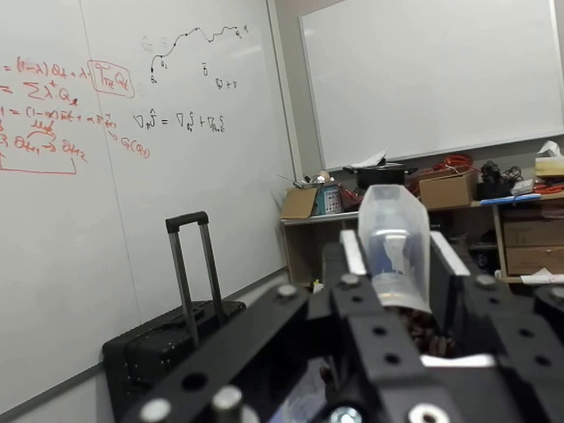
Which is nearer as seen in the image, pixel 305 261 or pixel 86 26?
pixel 86 26

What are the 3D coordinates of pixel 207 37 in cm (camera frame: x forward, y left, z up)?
(251.3, 42.7, 100.2)

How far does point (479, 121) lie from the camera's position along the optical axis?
2.21 metres

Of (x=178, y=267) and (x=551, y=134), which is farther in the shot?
(x=551, y=134)

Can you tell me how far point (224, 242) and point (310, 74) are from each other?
1288mm

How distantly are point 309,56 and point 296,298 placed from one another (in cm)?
293.2

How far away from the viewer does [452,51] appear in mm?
2269

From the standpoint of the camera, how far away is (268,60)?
3.00 metres

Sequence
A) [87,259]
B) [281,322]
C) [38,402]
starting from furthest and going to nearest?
1. [87,259]
2. [38,402]
3. [281,322]

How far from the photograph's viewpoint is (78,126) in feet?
5.74

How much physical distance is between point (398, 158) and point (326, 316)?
249.3cm

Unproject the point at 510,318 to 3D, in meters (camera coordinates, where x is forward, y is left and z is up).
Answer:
(0.099, -0.054, -0.025)

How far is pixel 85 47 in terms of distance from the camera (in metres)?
1.84

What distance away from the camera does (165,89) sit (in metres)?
2.18

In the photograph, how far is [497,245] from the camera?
191.4 cm

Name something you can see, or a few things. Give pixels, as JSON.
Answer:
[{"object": "cup", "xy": [395, 247]}]

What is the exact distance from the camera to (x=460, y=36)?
2.24 metres

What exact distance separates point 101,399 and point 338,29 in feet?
7.74
